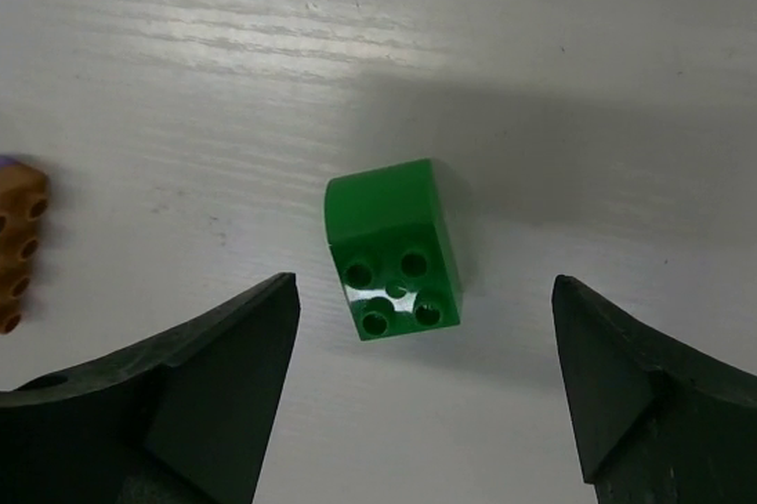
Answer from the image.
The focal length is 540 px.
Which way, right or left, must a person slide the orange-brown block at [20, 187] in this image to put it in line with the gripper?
right
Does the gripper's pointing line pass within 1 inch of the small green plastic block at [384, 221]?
yes
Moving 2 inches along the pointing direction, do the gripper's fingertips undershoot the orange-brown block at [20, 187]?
no
